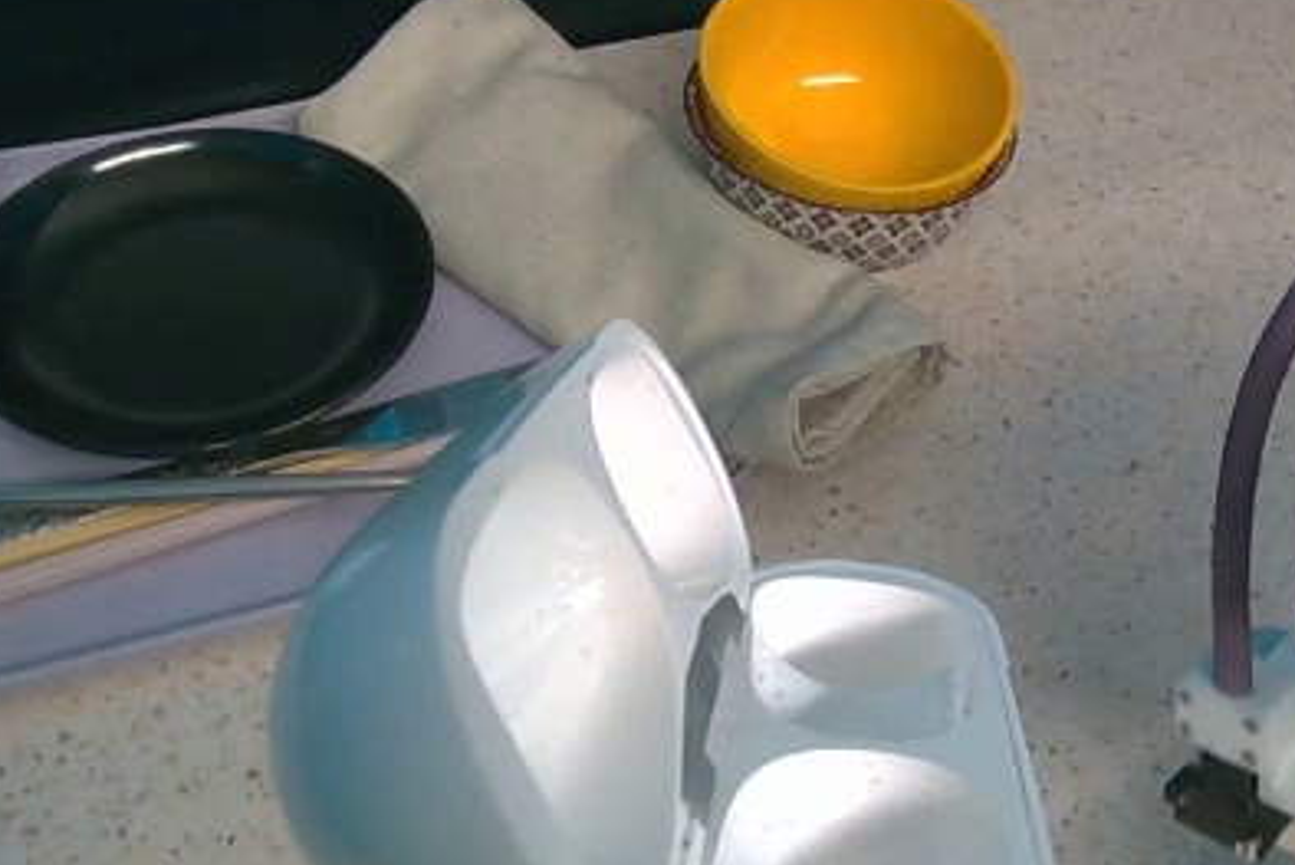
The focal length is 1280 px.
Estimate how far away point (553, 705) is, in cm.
6.4
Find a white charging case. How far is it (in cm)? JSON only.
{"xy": [576, 748], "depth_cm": 6.5}
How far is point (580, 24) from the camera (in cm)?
55.4
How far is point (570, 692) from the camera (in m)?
0.066
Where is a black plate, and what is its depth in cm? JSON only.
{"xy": [182, 291], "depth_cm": 42.5}
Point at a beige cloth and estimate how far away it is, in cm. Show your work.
Location: (570, 215)
Opposite edges: (547, 337), (688, 159)
Size in the image = sqrt((688 - 547)**2 + (337 - 159)**2) = 227 px
Actual size ~ 8.0 cm
Depth = focal length * actual size / size in the image = 1280 * 8.0 / 227 = 45.1 cm
